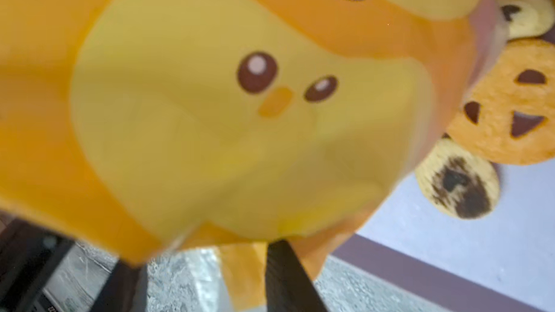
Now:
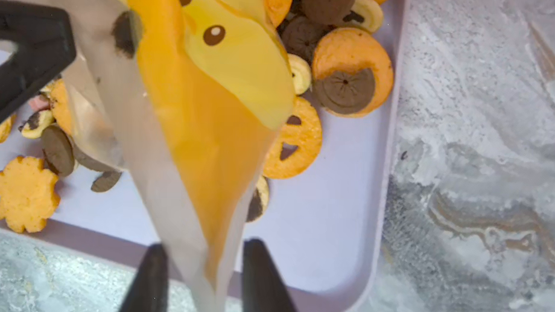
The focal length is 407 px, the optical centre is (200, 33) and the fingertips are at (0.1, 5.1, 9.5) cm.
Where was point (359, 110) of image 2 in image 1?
out of view
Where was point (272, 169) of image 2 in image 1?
[498, 150]
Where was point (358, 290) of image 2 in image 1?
out of view
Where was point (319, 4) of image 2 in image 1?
out of view
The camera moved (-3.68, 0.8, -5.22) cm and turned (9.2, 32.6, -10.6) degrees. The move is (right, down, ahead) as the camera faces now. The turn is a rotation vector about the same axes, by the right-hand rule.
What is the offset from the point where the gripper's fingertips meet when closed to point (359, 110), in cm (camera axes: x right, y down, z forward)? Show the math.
Same point in image 1: out of view, so can't triangulate
Estimated depth: about 20.6 cm
Right of the camera: about 8.0 cm
Down from the camera: about 3.7 cm
From the fingertips = (right, down, depth) - fingertips = (8.0, 3.7, 20.6) - (0.1, 5.1, 9.5) = (7.9, -1.4, 11.1) cm
Between the fingers? no
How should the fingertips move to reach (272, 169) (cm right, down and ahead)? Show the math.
Same point in image 1: (498, 150)
Lens distortion: small
Without the rotation = (498, 150) rotated by (-9.2, -32.6, 10.6) degrees = (207, 223)
Parallax in x = 207 - 272 = -65 px
Pixels from centre = 207 - 200 = 7 px
Depth = (focal length * move right - pixels from centre * move ahead) / parallax = (407 * (-3.68) - 7 * (-5.22)) / (-65) = (-1497.76 - (-36.54)) / (-65) = -1461.22 / (-65) = 22.5 cm
Right of the camera: about 4.0 cm
Down from the camera: about 7.0 cm
From the fingertips = (right, down, depth) - fingertips = (4.0, 7.0, 22.5) - (0.1, 5.1, 9.5) = (3.9, 1.9, 13.0) cm
Between the fingers? no
